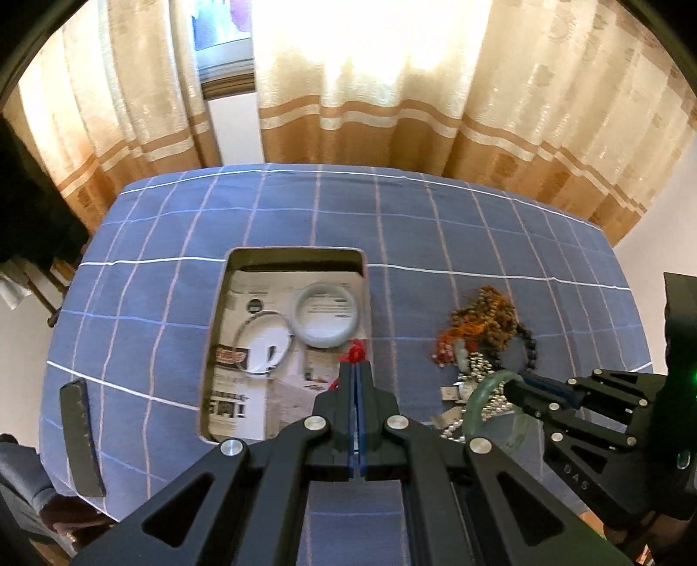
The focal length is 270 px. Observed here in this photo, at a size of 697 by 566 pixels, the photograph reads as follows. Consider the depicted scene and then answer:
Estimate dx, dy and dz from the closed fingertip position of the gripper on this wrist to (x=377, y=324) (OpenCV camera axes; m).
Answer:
(0.029, -0.008, 0.158)

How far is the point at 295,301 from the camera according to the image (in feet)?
0.911

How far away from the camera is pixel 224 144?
0.706 m

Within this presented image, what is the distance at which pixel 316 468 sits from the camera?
6.5 centimetres

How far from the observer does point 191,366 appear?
0.244 m

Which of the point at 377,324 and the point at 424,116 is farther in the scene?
the point at 424,116

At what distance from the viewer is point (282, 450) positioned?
6.4 centimetres

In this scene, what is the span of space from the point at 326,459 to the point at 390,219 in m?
0.341

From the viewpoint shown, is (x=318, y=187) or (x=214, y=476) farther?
(x=318, y=187)

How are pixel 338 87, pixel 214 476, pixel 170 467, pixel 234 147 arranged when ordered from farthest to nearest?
pixel 234 147
pixel 338 87
pixel 170 467
pixel 214 476

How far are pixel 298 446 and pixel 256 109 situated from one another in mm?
862

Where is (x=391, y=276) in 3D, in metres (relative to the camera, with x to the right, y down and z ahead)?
(0.049, -0.028, 0.319)

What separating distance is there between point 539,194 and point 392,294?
104.8 cm

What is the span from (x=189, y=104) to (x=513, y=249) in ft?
2.774

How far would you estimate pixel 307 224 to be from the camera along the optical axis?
0.348 m

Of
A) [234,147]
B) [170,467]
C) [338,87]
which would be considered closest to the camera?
[170,467]

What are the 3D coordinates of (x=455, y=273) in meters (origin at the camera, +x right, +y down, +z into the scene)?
(0.136, -0.035, 0.331)

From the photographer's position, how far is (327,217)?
1.167 ft

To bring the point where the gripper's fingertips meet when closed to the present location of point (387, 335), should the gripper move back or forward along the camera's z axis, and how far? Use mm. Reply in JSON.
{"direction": "forward", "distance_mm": 153}

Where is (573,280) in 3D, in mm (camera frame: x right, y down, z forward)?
(392, -34, 351)

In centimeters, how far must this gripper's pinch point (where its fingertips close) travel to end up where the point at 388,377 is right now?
14.3

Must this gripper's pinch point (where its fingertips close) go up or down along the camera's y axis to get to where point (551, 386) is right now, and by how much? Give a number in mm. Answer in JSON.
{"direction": "down", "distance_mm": 25}

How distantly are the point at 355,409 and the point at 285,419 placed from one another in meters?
0.173

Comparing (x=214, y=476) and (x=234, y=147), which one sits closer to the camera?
(x=214, y=476)

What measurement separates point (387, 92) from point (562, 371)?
679 mm

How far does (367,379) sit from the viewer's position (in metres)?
0.103

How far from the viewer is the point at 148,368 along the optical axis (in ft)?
0.769
